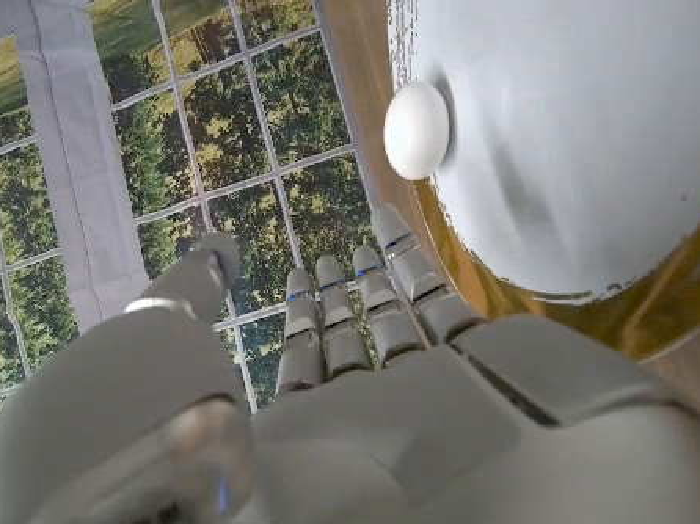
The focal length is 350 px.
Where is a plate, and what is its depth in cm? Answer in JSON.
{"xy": [603, 173], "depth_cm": 12.6}
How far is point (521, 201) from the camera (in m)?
0.179
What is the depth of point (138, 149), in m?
0.610
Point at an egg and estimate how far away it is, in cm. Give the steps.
Pixel: (416, 129)
Edges: (383, 131), (449, 131)
Size in the image = 449 - 383 = 66 px
Actual size ≈ 4.2 cm
Distance = focal length * actual size / size in the image = 350 * 4.2 / 66 = 22.3 cm
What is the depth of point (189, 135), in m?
0.598
